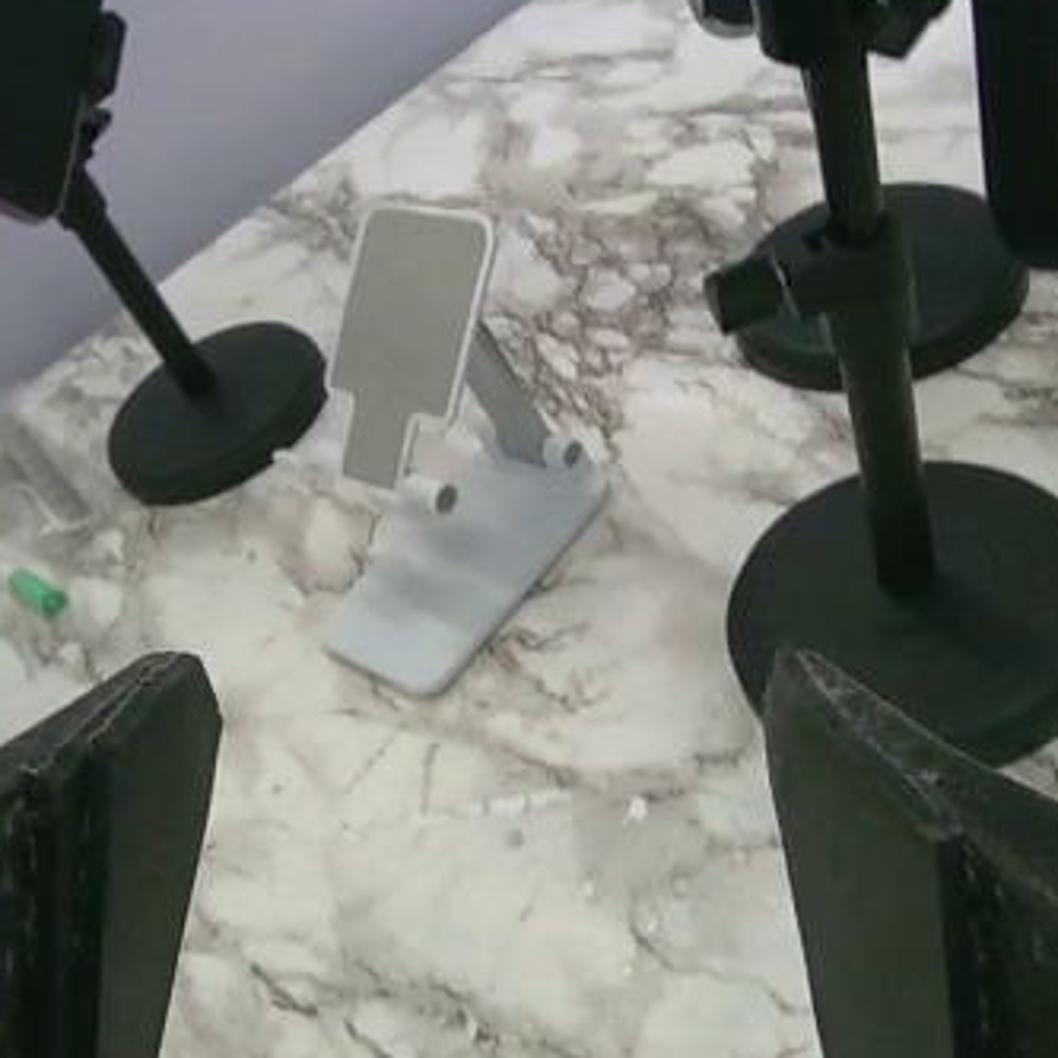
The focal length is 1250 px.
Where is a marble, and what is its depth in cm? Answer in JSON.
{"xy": [490, 1030], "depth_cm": 33.5}
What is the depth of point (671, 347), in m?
0.512
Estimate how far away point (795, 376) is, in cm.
46.4
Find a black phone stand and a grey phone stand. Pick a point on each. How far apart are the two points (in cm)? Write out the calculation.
Black phone stand: at (942, 579), depth: about 35.8 cm
Grey phone stand: at (481, 538), depth: about 45.9 cm
Difference across the image: about 13.7 cm
Depth difference = 45.9 - 35.8 = 10.1 cm
Distance = sqrt(difference across the image^2 + depth difference^2) = sqrt(13.7^2 + 10.1^2) = 17.0 cm
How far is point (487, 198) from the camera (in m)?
0.654
